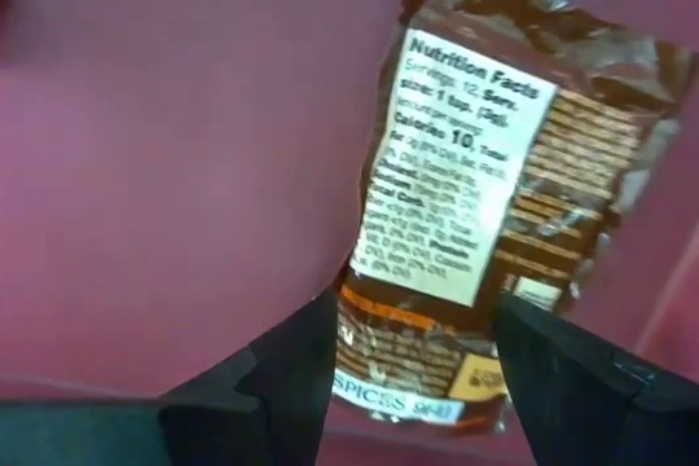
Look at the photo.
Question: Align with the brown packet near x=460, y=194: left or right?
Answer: right

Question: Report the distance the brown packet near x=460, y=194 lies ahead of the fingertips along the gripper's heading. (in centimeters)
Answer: 1.0

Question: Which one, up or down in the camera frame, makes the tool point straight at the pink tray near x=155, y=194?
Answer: up

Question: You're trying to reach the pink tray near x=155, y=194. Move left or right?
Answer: left

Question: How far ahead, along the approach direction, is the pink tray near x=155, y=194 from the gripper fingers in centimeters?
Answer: 2.1

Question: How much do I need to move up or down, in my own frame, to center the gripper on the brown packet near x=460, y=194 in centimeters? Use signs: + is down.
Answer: -2.8

